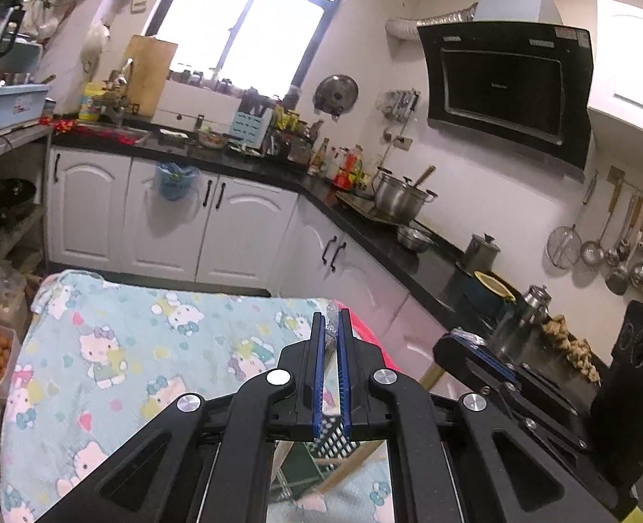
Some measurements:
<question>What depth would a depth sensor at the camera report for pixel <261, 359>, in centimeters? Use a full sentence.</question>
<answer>The distance from the camera to pixel <261, 359> comes out to 52.3 cm.</answer>
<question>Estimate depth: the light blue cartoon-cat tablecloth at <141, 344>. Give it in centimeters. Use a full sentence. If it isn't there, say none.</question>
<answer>The image puts the light blue cartoon-cat tablecloth at <141, 344> at a depth of 42.3 cm.</answer>
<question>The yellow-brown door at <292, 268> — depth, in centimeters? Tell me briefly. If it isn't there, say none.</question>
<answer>none</answer>
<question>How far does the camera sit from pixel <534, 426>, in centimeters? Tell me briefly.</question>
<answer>The camera is separated from pixel <534, 426> by 8.0 cm.</answer>
